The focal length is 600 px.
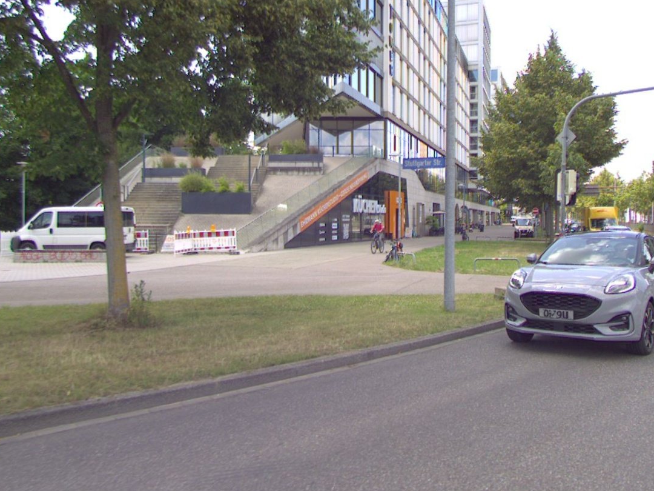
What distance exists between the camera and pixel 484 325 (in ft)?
31.0

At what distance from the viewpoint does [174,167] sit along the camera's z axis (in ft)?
132

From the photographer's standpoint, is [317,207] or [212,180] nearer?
[317,207]

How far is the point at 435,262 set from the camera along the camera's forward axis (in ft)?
73.5

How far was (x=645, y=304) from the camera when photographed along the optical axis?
725 cm

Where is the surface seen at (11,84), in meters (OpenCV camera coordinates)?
(-4.98, -2.44, 9.47)

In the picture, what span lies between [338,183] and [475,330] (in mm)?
31288

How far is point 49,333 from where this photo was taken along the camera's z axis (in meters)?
9.30

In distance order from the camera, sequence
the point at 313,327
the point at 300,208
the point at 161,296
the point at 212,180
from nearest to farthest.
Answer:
the point at 313,327 → the point at 161,296 → the point at 300,208 → the point at 212,180

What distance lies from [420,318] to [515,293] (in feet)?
6.65

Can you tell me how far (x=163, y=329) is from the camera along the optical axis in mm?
9432

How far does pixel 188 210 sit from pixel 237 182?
321cm

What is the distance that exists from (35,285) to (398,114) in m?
42.3

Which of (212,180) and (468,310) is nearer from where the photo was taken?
(468,310)

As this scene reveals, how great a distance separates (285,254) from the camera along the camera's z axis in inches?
1110

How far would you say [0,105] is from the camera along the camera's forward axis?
32.7ft

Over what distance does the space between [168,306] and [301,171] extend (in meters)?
31.0

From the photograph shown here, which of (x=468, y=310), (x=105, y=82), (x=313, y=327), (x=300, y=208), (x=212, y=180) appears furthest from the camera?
(x=212, y=180)

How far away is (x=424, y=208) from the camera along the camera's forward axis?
6596 cm

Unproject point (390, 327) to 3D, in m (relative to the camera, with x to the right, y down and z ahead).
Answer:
(0.95, 1.16, 8.96)

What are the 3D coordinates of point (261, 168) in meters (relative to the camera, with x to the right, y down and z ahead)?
(-4.62, -5.18, 42.02)

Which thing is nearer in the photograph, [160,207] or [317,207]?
[160,207]

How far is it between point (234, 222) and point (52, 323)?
914 inches
